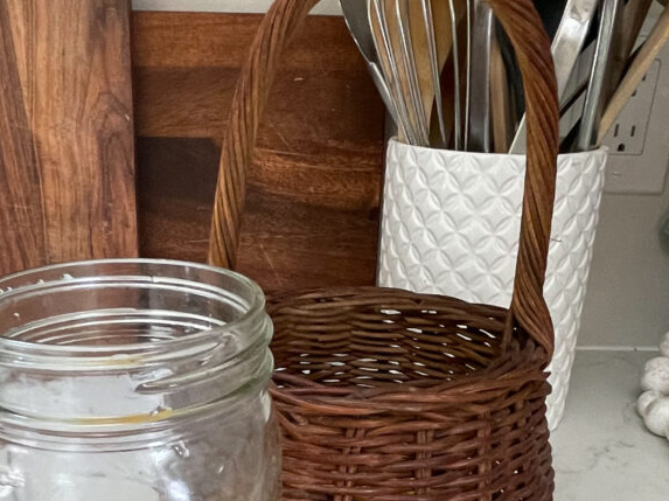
straight-line distance the textured white vase at pixel (481, 234) to the basket handle at pixel (523, 47):
14.1 cm.
depth at the basket handle at pixel (523, 47):
36.3 cm.
the textured white vase observed depth:
49.7 cm.
the textured white vase - width:
10.2 cm.
